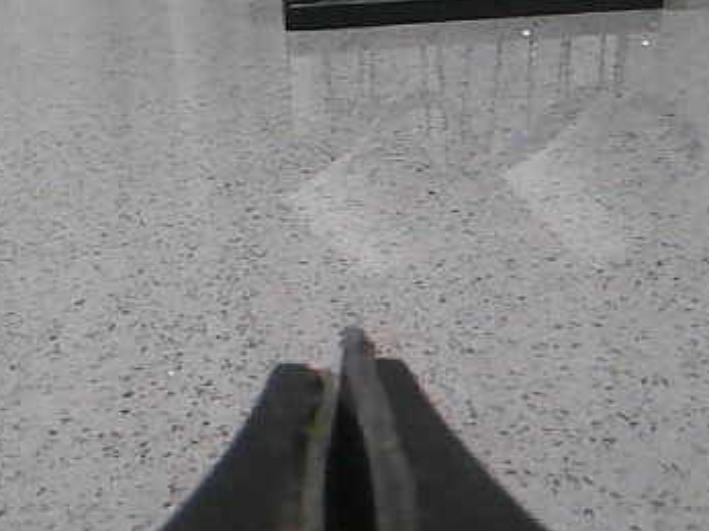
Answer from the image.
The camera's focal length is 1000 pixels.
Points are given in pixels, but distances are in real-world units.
### Between the spot at (x=13, y=462) and the spot at (x=215, y=446), what's the distance? Roughly is fine.
Just about 48 mm.

### How much distance separates the camera from the spot at (x=642, y=166)? Roughly is fine.
It's roughly 386 mm from the lens.

### Depth reading at the spot at (x=215, y=446)? Roughly is fine.
It's roughly 246 mm from the lens.

### Let me know the depth of the spot at (x=663, y=11). Roughly is fine.
Around 587 mm.

### I'd like the distance from the camera to the spot at (x=215, y=190). Roughly is fine.
The spot at (x=215, y=190) sits about 380 mm away.

